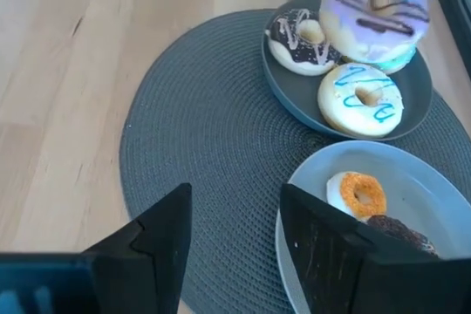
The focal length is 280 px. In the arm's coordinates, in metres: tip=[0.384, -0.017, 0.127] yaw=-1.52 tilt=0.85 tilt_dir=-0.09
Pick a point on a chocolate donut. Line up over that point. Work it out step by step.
Chocolate donut: pixel (299, 39)
Spot straight below the gripper: (194, 255)
Offset right in the image ~ 0.097 m
Offset up in the image ~ 0.205 m
Image right, in the arm's axes = (cos(yaw), sin(yaw)) = (cos(-1.52), sin(-1.52)) = (0.051, -0.999)
Image up, in the arm's axes = (-sin(yaw), cos(yaw)) = (0.999, 0.051)
Move = offset right * image right + offset up * image up = 0.097 * (0.051, -0.999) + 0.205 * (0.999, 0.051) = (0.210, -0.086) m
New position = tip + move = (0.384, -0.017) + (0.210, -0.086) = (0.594, -0.103) m
Length of the move = sqrt(0.210**2 + (-0.086)**2) = 0.227 m
Lined up before moving (within 0.02 m)? 0.227 >= 0.02, so no
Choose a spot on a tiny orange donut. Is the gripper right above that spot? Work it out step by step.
Tiny orange donut: pixel (362, 194)
Spot straight below the gripper: (194, 255)
Offset right in the image ~ 0.139 m
Offset up in the image ~ 0.049 m
Image right, in the arm's axes = (cos(yaw), sin(yaw)) = (cos(-1.52), sin(-1.52)) = (0.051, -0.999)
Image up, in the arm's axes = (-sin(yaw), cos(yaw)) = (0.999, 0.051)
Move = offset right * image right + offset up * image up = 0.139 * (0.051, -0.999) + 0.049 * (0.999, 0.051) = (0.056, -0.136) m
New position = tip + move = (0.384, -0.017) + (0.056, -0.136) = (0.440, -0.153) m
Length of the move = sqrt(0.056**2 + (-0.136)**2) = 0.147 m
Lined up (within 0.02 m)? 0.147 >= 0.02, so no
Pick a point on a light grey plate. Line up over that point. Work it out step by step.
Light grey plate: pixel (444, 188)
Spot straight below the gripper: (194, 255)
Offset right in the image ~ 0.227 m
Offset up in the image ~ 0.061 m
Image right, in the arm's axes = (cos(yaw), sin(yaw)) = (cos(-1.52), sin(-1.52)) = (0.051, -0.999)
Image up, in the arm's axes = (-sin(yaw), cos(yaw)) = (0.999, 0.051)
Move = offset right * image right + offset up * image up = 0.227 * (0.051, -0.999) + 0.061 * (0.999, 0.051) = (0.073, -0.224) m
New position = tip + move = (0.384, -0.017) + (0.073, -0.224) = (0.457, -0.241) m
Length of the move = sqrt(0.073**2 + (-0.224)**2) = 0.236 m
Lined up before moving (within 0.02 m)? 0.236 >= 0.02, so no
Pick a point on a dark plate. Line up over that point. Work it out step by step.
Dark plate: pixel (303, 99)
Spot straight below the gripper: (194, 255)
Offset right in the image ~ 0.107 m
Offset up in the image ~ 0.153 m
Image right, in the arm's axes = (cos(yaw), sin(yaw)) = (cos(-1.52), sin(-1.52)) = (0.051, -0.999)
Image up, in the arm's axes = (-sin(yaw), cos(yaw)) = (0.999, 0.051)
Move = offset right * image right + offset up * image up = 0.107 * (0.051, -0.999) + 0.153 * (0.999, 0.051) = (0.158, -0.099) m
New position = tip + move = (0.384, -0.017) + (0.158, -0.099) = (0.542, -0.116) m
Length of the move = sqrt(0.158**2 + (-0.099)**2) = 0.186 m
Lined up before moving (within 0.02 m)? 0.186 >= 0.02, so no
